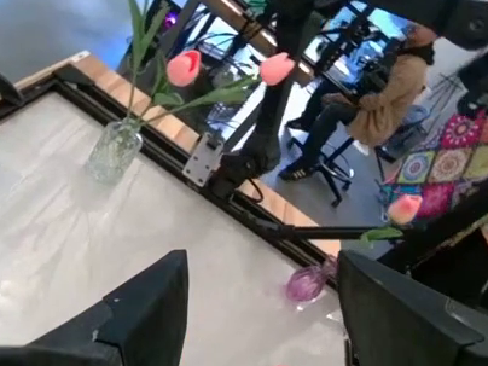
<question>If the camera had to dodge the green leaf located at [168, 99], which way should it dodge, right or left?</question>
<answer>right</answer>
<question>Annotating this image, I draw a line starting at the green leaf and ending at the gripper. Does it head left or right?</question>
<answer>right</answer>
